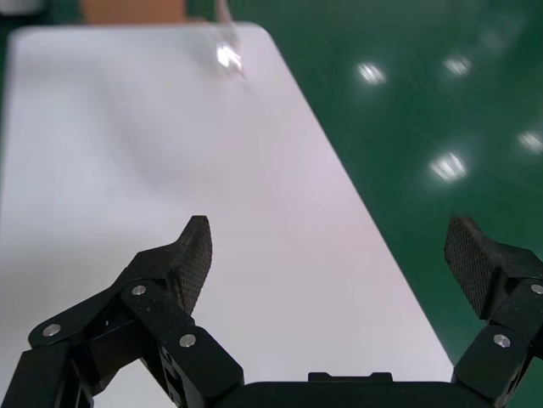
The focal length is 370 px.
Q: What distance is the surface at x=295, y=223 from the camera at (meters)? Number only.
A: 0.634
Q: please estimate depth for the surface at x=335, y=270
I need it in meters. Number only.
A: 0.588
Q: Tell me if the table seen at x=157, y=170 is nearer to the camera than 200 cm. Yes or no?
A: Yes.
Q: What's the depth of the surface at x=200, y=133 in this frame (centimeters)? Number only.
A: 73.6
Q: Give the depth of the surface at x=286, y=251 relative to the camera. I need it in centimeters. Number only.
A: 60.1
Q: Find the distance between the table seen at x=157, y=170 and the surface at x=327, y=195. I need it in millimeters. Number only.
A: 307
